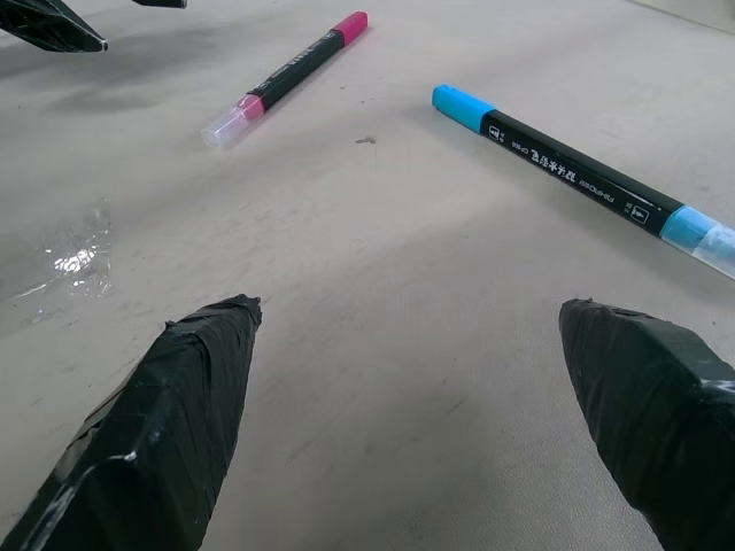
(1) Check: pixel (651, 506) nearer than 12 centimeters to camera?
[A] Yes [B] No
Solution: A
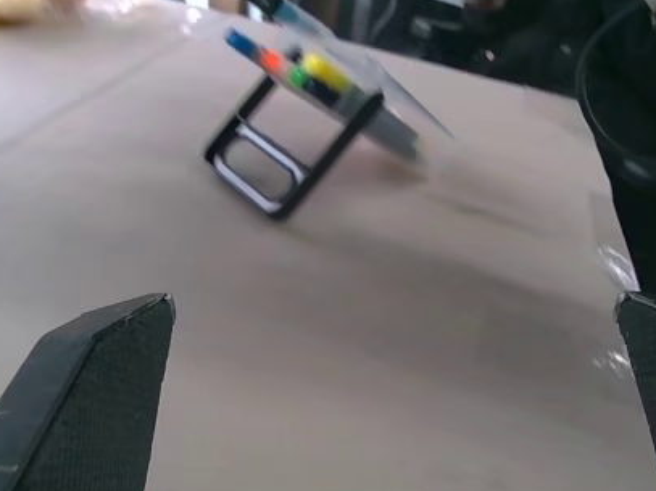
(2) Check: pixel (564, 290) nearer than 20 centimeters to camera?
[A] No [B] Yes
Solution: A
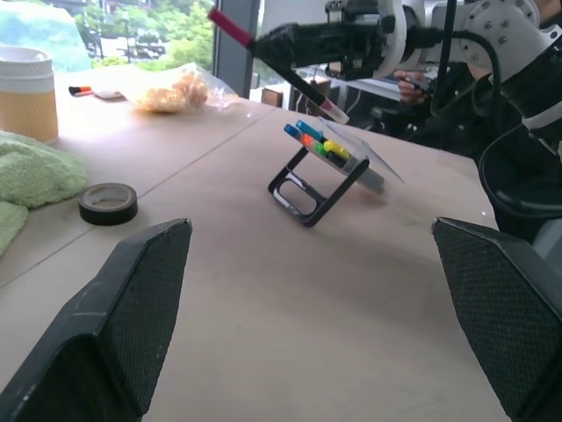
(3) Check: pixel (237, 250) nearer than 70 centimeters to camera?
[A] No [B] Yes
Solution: B
